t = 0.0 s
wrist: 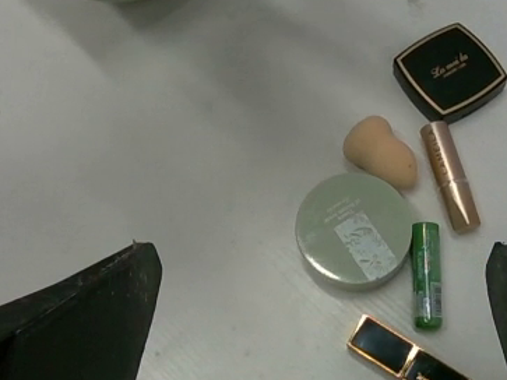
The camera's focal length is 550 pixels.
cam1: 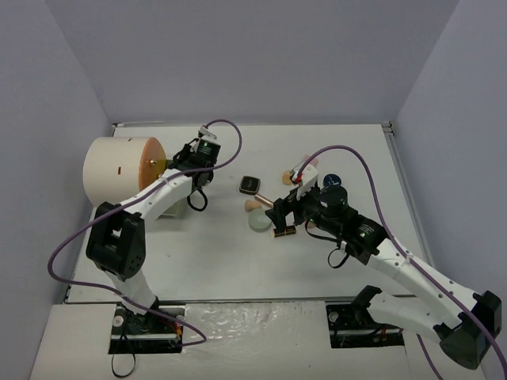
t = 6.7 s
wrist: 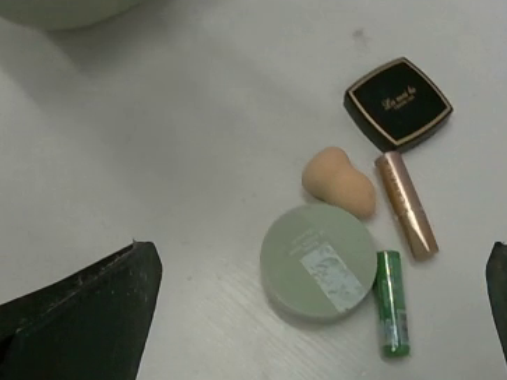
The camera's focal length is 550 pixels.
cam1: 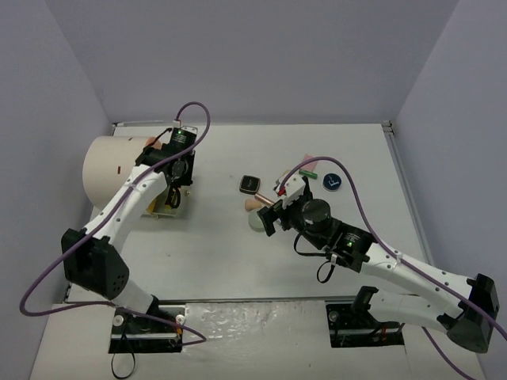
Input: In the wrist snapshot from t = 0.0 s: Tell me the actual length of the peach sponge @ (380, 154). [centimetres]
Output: 5.3 centimetres
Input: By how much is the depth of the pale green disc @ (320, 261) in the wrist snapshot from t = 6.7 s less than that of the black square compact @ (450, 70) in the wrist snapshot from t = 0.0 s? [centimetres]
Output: 5.3 centimetres
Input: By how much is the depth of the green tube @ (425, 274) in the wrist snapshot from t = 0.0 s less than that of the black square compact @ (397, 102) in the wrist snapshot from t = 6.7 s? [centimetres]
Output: 7.1 centimetres
